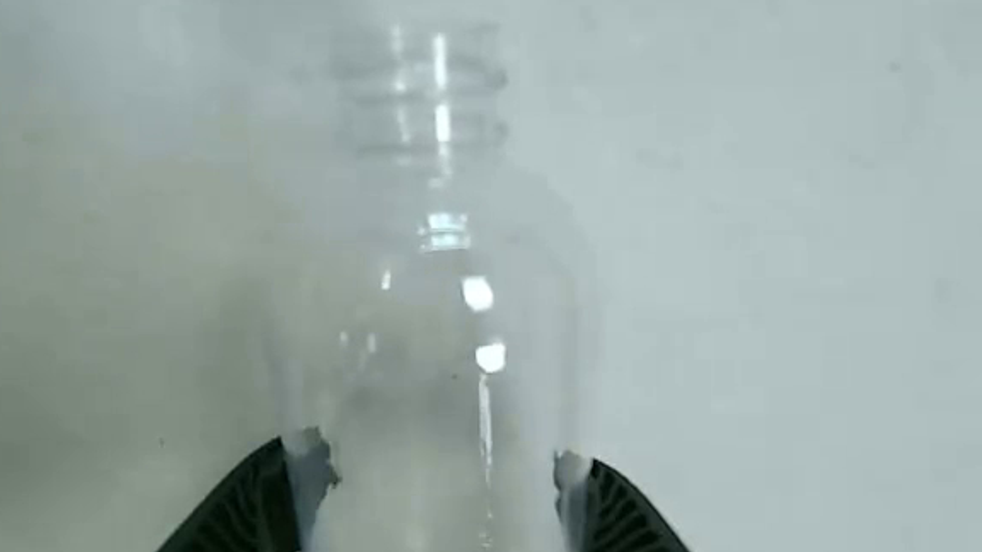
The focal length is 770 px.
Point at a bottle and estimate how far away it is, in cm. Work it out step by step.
Position in the image: (428, 334)
Opposite edges: (282, 415), (578, 404)
Size in the image = √((578 - 282)² + (415 - 404)²) = 296 px
Actual size ≈ 5.3 cm
Depth = focal length · actual size / size in the image = 770 · 5.3 / 296 = 13.8 cm
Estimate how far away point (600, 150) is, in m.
0.127
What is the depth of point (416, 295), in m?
0.128
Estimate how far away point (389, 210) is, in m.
0.124
